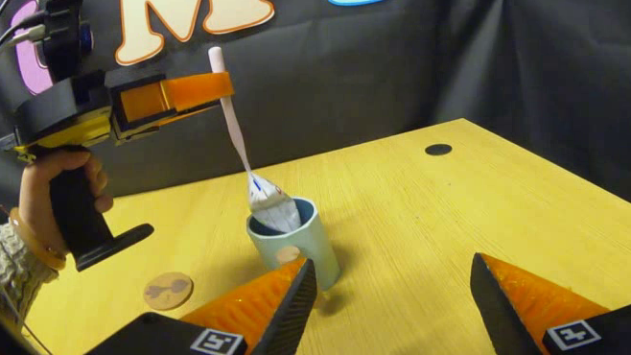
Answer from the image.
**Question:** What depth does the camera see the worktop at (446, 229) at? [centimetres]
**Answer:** 35.5 centimetres

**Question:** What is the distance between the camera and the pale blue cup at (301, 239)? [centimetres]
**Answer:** 28.2 centimetres

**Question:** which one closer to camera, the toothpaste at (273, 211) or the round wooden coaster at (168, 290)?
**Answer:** the toothpaste

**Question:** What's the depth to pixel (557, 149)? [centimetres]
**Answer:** 64.7 centimetres

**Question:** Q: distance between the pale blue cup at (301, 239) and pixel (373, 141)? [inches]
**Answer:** 18.9 inches

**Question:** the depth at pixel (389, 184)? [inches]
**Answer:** 19.8 inches

